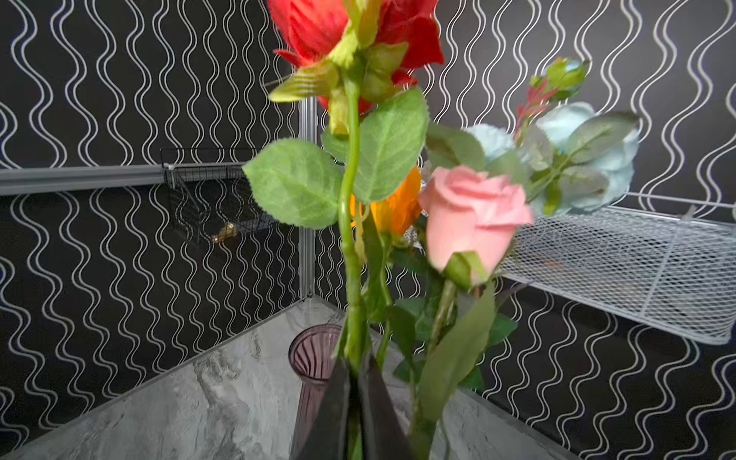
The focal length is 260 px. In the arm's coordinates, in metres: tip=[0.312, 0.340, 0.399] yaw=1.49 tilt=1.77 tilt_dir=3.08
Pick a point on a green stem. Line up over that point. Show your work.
Green stem: pixel (343, 219)
Where the gripper would land: (358, 372)
Offset right in the picture ≈ -0.009 m
Offset up in the picture ≈ 0.003 m
Picture right, in the arm's axes = (cos(yaw), sin(yaw)) = (cos(1.49), sin(1.49)) = (0.081, 0.997)
Picture up, in the arm's axes = (-sin(yaw), cos(yaw)) = (-0.997, 0.081)
Move = offset right * picture right + offset up * picture up = -0.009 * (0.081, 0.997) + 0.003 * (-0.997, 0.081) = (-0.004, -0.009) m
Goal = tip + move = (0.312, 0.340) + (-0.004, -0.009) = (0.308, 0.331) m
Length of the move = sqrt((-0.004)^2 + (-0.009)^2) = 0.010 m
Lined up already (within 0.02 m)? 0.010 < 0.02, so yes
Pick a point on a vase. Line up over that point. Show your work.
Vase: pixel (312, 345)
Where the gripper would land: (358, 372)
Offset right in the picture ≈ -0.056 m
Offset up in the picture ≈ 0.235 m
Picture right, in the arm's axes = (cos(yaw), sin(yaw)) = (cos(1.49), sin(1.49)) = (0.081, 0.997)
Picture up, in the arm's axes = (-sin(yaw), cos(yaw)) = (-0.997, 0.081)
Move = offset right * picture right + offset up * picture up = -0.056 * (0.081, 0.997) + 0.235 * (-0.997, 0.081) = (-0.239, -0.037) m
Goal = tip + move = (0.312, 0.340) + (-0.239, -0.037) = (0.073, 0.303) m
Length of the move = sqrt((-0.239)^2 + (-0.037)^2) = 0.242 m
Lined up already (within 0.02 m)? 0.242 >= 0.02, so no
